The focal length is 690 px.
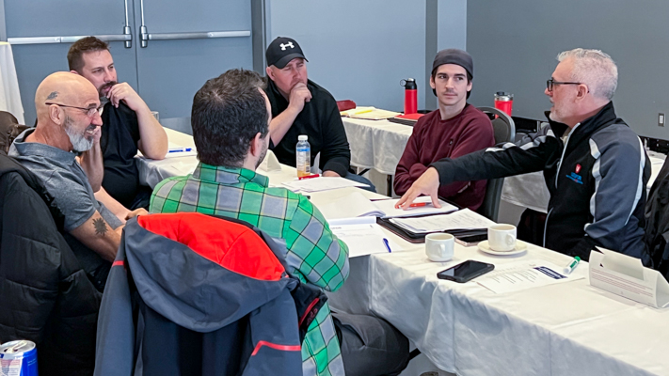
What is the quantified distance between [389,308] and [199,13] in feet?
14.8

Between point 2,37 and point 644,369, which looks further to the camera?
point 2,37

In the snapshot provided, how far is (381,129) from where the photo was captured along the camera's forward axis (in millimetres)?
4066

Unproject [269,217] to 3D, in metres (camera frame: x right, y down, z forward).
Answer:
(-0.14, 0.06, 1.47)

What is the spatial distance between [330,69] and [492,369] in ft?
16.5

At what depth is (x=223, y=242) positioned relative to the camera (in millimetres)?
1280

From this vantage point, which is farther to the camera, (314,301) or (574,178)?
(574,178)

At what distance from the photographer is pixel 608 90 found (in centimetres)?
221

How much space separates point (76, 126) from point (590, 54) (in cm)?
167

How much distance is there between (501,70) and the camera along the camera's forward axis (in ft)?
20.9

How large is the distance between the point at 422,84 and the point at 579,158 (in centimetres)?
470

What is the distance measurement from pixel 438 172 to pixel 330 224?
57 centimetres

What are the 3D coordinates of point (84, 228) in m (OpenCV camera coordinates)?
(-0.73, 0.12, 2.02)

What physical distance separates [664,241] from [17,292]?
64.7 inches

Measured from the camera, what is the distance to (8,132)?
2895 millimetres

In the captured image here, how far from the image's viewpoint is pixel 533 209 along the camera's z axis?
10.6ft

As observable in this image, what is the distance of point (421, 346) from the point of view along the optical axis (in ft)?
5.57

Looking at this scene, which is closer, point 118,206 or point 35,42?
point 118,206

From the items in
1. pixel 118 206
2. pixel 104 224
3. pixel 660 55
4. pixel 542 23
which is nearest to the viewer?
pixel 104 224

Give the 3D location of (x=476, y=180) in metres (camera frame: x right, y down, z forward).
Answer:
(0.56, -0.03, 2.70)

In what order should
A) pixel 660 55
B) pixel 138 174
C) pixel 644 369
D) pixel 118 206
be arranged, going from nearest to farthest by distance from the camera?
pixel 644 369 → pixel 118 206 → pixel 138 174 → pixel 660 55

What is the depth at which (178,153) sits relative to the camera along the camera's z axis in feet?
10.8

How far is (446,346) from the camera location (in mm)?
1592
